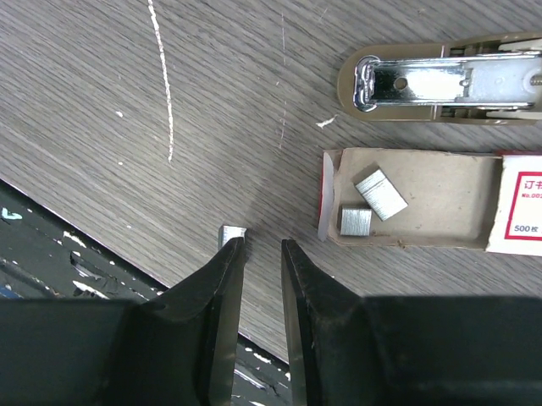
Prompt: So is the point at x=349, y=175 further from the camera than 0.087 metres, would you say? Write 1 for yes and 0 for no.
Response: 1

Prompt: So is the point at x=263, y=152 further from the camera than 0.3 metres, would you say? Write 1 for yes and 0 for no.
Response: 0

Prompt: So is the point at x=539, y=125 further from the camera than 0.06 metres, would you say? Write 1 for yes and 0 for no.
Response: 1

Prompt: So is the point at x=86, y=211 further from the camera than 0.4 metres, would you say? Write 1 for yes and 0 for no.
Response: 0

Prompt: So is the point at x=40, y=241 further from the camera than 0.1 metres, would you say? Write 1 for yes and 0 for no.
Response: 1

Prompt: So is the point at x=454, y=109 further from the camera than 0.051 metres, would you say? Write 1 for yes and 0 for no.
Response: 1

